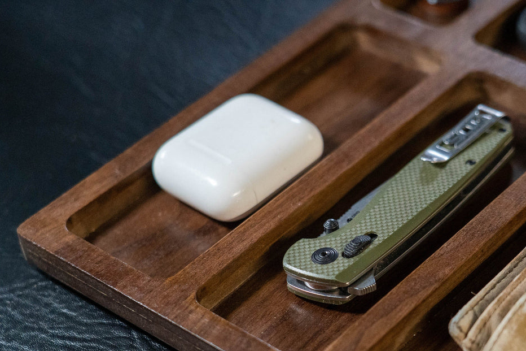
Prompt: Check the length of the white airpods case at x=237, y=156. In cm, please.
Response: 5.3 cm

